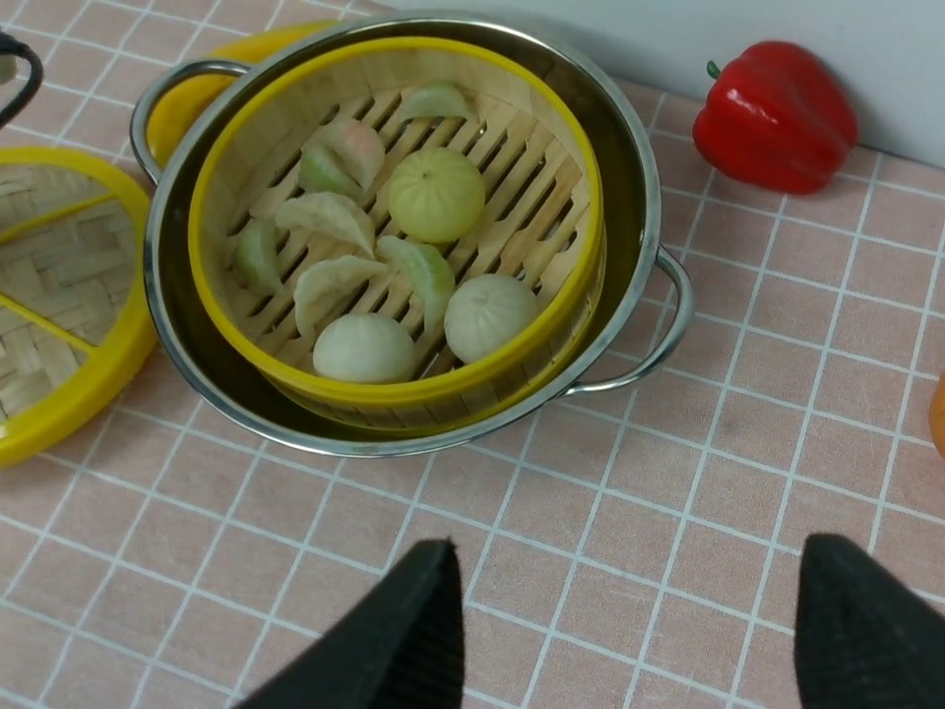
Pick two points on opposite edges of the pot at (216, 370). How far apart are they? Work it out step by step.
Actual size ~ 27.7 cm
Opposite edges: (147, 298), (655, 169)
Size in the image = sqrt((655 - 147)**2 + (298 - 169)**2) = 524 px
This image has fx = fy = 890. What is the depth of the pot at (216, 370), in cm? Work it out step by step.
Depth = focal length * actual size / size in the image = 890 * 27.7 / 524 = 47.0 cm
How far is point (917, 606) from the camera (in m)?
0.094
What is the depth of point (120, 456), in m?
0.522
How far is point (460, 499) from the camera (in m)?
0.497
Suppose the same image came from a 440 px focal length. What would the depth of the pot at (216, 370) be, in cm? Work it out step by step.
Depth = focal length * actual size / size in the image = 440 * 27.7 / 524 = 23.3 cm
